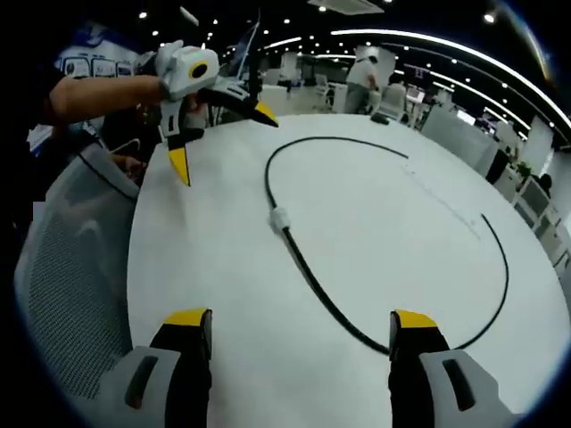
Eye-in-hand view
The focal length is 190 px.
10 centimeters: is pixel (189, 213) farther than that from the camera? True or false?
true

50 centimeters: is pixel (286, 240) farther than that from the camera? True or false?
false

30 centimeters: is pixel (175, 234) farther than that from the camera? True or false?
false

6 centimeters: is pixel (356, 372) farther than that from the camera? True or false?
true

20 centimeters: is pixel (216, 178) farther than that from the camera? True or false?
true

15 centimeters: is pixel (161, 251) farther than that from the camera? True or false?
true

